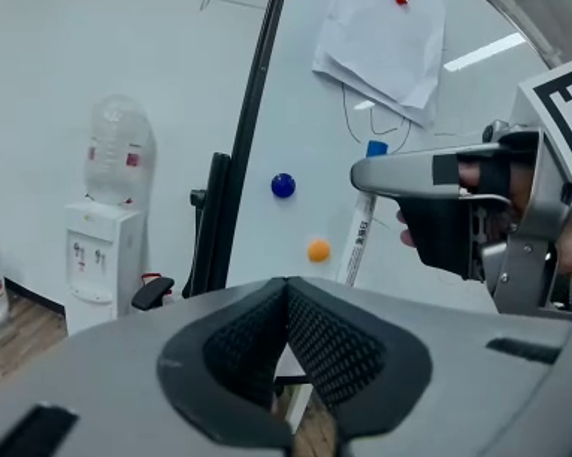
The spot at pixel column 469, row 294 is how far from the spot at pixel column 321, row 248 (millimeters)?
Estimated: 379 mm.
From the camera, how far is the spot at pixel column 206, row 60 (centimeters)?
The camera is 94.3 cm from the spot at pixel column 206, row 60.
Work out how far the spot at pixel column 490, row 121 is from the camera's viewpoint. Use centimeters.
Approximately 33.4 cm.
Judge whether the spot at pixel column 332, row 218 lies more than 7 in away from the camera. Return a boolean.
true
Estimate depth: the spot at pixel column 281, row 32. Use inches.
Maybe 8.6 in.
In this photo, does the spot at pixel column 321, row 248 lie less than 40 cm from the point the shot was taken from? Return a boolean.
true
